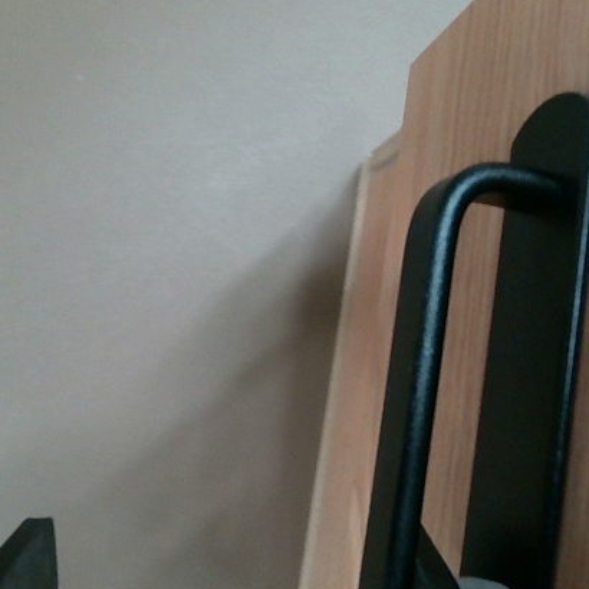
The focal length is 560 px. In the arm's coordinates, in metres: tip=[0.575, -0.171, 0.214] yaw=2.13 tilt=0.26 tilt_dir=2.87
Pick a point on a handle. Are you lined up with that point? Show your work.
Handle: pixel (545, 190)
Where the gripper would land: (175, 403)
Gap right in the image ≈ 0.077 m
Gap up in the image ≈ 0.083 m
Image right, in the arm's axes = (cos(yaw), sin(yaw)) = (cos(2.13), sin(2.13)) = (-0.531, 0.848)
Image up, in the arm's axes = (-sin(yaw), cos(yaw)) = (-0.848, -0.531)
Move = gap right × image right + gap up × image up = 0.077 × (-0.531, 0.848) + 0.083 × (-0.848, -0.531) = (-0.111, 0.021) m
Goal = tip + move = (0.575, -0.171) + (-0.111, 0.021) = (0.464, -0.150) m
Distance to move = √((-0.111)² + 0.021²) = 0.113 m
Lined up (within 0.02 m)? 0.113 ≥ 0.02, so no
